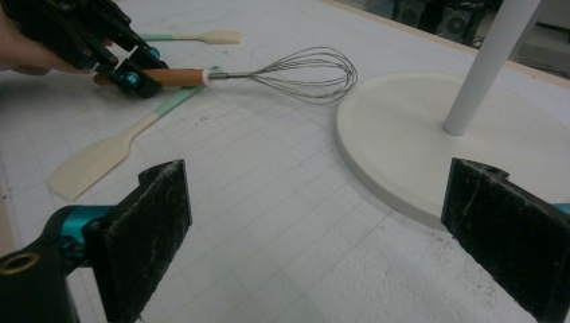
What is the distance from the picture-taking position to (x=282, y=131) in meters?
0.27

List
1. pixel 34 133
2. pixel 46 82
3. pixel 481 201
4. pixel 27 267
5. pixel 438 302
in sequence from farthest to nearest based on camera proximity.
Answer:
pixel 46 82, pixel 34 133, pixel 438 302, pixel 481 201, pixel 27 267

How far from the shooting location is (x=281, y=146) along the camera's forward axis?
0.26 metres

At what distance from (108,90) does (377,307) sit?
0.34m

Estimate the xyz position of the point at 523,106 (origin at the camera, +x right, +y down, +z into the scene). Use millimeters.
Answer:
(230, -52, 280)

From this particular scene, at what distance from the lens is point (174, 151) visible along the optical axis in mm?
254

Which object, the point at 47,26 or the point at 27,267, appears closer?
the point at 27,267

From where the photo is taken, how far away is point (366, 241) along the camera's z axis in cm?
19.4

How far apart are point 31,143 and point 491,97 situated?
0.44 meters

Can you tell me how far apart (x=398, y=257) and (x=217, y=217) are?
0.12 meters

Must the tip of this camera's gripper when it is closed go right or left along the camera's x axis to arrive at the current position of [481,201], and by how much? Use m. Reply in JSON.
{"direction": "right", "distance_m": 0.046}

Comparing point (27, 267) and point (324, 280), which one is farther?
point (324, 280)

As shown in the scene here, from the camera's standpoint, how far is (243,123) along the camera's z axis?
0.924 ft

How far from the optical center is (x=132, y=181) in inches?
9.08

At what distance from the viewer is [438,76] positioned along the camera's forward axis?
0.32 meters

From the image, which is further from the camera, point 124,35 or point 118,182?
point 124,35

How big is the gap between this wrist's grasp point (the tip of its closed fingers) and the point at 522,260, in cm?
6.7

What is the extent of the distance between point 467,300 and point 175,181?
0.18 m

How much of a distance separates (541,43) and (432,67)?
2.21 metres

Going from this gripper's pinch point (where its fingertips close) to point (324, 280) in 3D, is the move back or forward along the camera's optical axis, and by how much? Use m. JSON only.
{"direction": "forward", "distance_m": 0.063}

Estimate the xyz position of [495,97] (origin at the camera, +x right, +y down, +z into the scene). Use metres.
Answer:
(0.211, -0.064, 0.292)

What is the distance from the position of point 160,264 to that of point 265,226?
127 millimetres

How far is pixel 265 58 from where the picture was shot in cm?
37.7

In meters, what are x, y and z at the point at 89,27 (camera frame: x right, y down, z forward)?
(-0.195, -0.133, 0.289)

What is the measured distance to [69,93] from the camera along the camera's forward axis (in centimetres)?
31.8

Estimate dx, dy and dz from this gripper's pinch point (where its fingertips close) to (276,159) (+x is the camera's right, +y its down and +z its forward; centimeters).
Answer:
(-1.7, -0.8, 13.5)

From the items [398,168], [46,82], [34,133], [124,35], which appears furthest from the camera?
[46,82]
